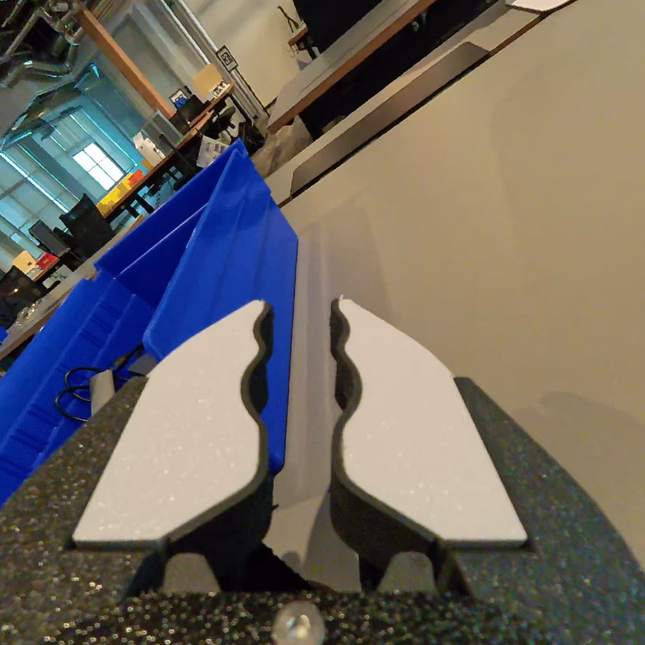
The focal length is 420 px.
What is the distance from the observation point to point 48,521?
0.202 feet

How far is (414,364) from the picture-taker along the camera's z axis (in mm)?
102

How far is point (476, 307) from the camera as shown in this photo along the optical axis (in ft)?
0.705

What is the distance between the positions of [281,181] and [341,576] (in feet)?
1.827

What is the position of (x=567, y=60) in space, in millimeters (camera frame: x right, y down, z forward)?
(181, -195, 335)

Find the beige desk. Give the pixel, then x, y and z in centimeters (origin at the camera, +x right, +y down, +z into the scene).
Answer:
(591,274), at (11.4, -2.0, 18.8)

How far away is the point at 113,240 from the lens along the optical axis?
259.5 cm

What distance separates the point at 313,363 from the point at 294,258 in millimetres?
149

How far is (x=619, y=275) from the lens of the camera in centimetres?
18.0

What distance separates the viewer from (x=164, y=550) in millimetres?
60

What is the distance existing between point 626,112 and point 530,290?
133mm

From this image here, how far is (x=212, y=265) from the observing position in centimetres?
22.9

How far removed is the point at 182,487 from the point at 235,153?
0.325 m

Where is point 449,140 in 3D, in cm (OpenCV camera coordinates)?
(10.4, -15.2, 36.9)

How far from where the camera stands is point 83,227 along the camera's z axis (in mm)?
2809
